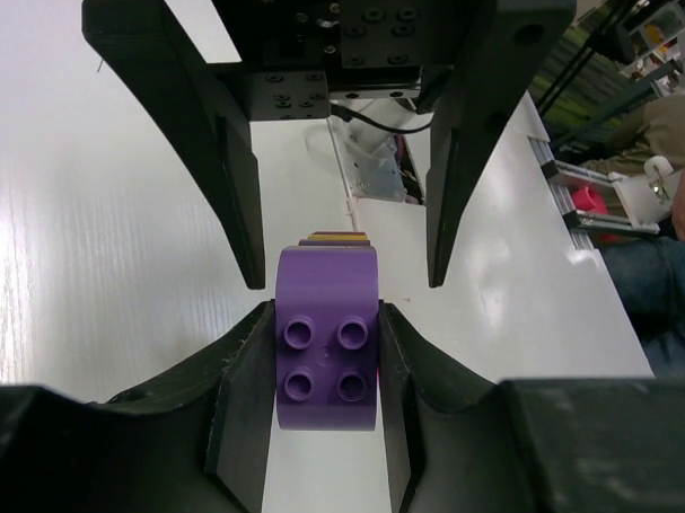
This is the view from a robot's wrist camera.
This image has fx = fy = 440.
1. Is the camera closer to the surface at 352,382 than to the surface at 325,139?
Yes
2. I need to know: is the surface at 43,103 nearer the camera than the surface at 185,54 is?
No
3. Okay, the surface at 11,399 versus the surface at 536,366: which one's closer to the camera?
surface at 11,399
4. So how far away from us is the surface at 12,179 in this picture? [inches]
11.7
5. Please determine how far apart the surface at 325,139 and the surface at 43,103 are. [inches]
10.5
6. What is the true 3D distance from the surface at 352,382 to the surface at 12,179? [inches]
11.5
